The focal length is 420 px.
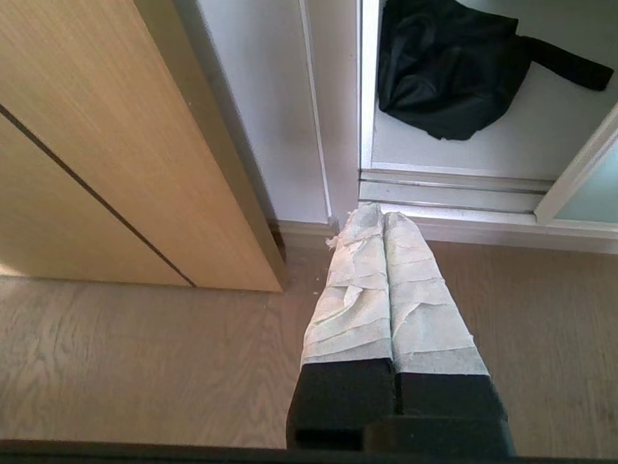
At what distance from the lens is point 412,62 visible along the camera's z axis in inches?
29.10

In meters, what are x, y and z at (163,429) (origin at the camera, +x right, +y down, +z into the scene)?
(-0.228, 0.313, 0.672)

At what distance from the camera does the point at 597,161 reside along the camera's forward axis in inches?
20.66

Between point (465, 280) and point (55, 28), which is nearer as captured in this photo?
point (55, 28)

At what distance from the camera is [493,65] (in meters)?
0.752

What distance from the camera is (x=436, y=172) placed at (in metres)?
0.755

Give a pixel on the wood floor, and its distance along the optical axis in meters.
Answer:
(118, 361), 0.725 meters

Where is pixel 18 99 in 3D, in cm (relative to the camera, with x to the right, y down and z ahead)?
(-22.4, -10.3, 34.0)

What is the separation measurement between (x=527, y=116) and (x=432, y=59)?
0.221 metres

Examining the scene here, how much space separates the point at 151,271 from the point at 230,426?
0.906 feet

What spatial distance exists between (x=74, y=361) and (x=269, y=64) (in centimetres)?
60.9

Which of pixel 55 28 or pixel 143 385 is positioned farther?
pixel 143 385

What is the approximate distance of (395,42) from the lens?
698 millimetres

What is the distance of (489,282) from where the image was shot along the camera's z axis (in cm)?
72.8

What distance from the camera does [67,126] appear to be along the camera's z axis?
365 millimetres

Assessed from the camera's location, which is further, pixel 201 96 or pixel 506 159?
pixel 506 159

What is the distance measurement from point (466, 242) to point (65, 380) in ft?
2.417

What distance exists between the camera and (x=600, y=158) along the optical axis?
51.9cm
